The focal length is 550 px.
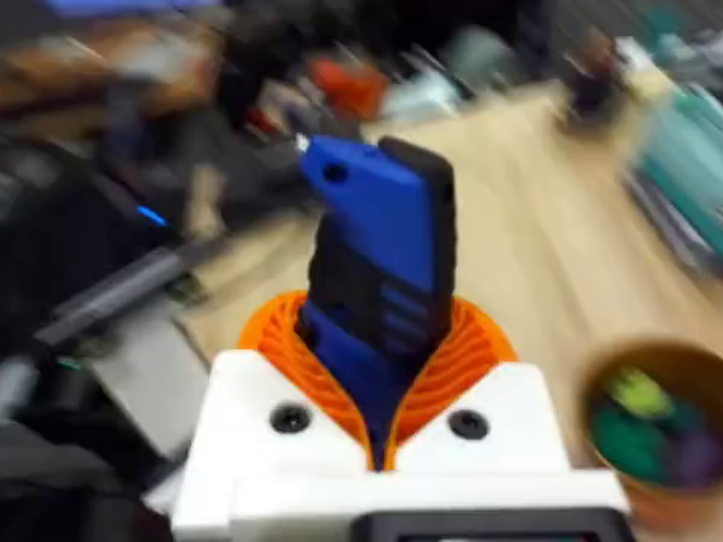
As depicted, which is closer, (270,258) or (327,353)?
(327,353)

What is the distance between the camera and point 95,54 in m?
1.618

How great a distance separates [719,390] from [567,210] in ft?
1.042

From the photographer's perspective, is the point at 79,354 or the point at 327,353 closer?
the point at 327,353

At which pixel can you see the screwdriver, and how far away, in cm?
(377, 258), 15.3 cm

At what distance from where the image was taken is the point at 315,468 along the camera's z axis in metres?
0.108

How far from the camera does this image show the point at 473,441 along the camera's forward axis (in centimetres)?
11.6

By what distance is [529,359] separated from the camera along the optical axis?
593mm

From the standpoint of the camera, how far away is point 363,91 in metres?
1.042

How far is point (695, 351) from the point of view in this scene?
0.460 metres

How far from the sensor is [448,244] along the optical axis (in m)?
0.149

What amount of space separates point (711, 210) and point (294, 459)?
615 millimetres

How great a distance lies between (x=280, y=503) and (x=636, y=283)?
2.043 feet

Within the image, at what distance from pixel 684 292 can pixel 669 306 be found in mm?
26

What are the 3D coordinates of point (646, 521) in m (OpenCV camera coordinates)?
(0.240, 0.211, 0.466)

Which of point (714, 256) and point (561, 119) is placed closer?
point (714, 256)

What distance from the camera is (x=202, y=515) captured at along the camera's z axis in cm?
10.0

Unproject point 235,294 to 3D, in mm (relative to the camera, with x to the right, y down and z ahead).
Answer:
(-168, 31, 735)
